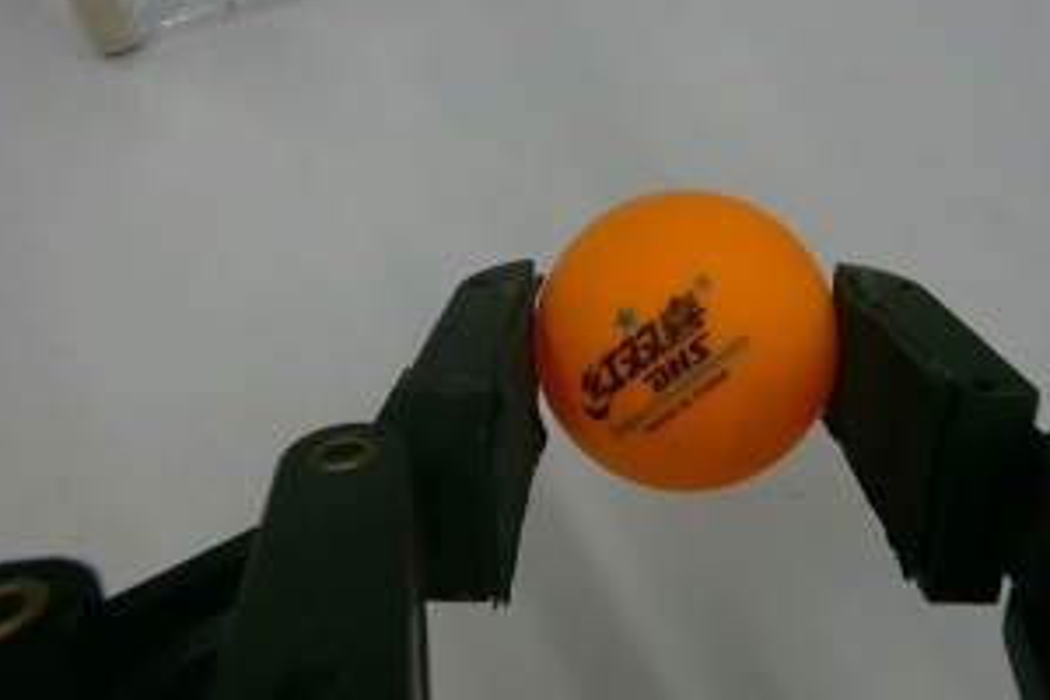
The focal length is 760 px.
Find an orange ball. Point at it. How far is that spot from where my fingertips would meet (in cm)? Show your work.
Where the fingertips would meet: at (681, 323), depth ~ 11.2 cm
Orange ball: at (687, 337), depth ~ 8.0 cm
Ahead = object depth - fingertip depth = 8.0 - 11.2 = -3.2 cm
Right of the fingertips ~ -0.2 cm
Down from the fingertips ~ 0.0 cm
Total distance = sqrt(ahead**2 + right**2 + down**2) = sqrt((-3.2)**2 + (-0.2)**2 + 0.0**2) = 3.2 cm
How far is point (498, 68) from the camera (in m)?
0.216
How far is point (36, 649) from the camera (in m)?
0.051
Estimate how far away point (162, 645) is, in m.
0.061
